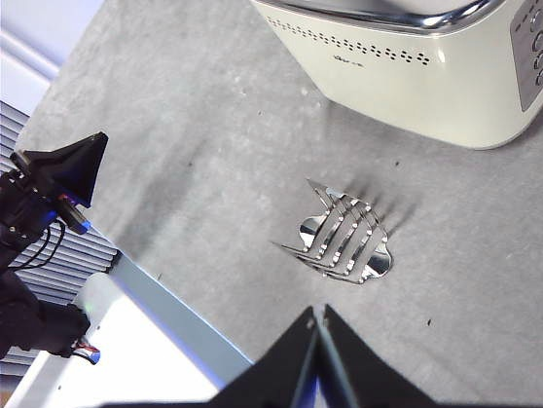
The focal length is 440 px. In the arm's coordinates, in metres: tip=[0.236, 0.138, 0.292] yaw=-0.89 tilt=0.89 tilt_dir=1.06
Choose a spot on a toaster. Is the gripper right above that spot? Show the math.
Toaster: pixel (457, 72)
Going straight down, the gripper lands at: (462, 405)
Error right in the picture ≈ 0.043 m
Error up in the picture ≈ 0.204 m
Picture right, in the arm's axes = (cos(yaw), sin(yaw)) = (cos(-0.89), sin(-0.89)) = (0.629, -0.777)
Picture up, in the arm's axes = (-sin(yaw), cos(yaw)) = (0.777, 0.629)
Move = error right * picture right + error up * picture up = 0.043 * (0.629, -0.777) + 0.204 * (0.777, 0.629) = (0.186, 0.095) m
New position = tip + move = (0.236, 0.138) + (0.186, 0.095) = (0.422, 0.233) m
Length of the move = sqrt(0.186^2 + 0.095^2) = 0.209 m
Lined up (within 0.02 m)? 0.209 >= 0.02, so no
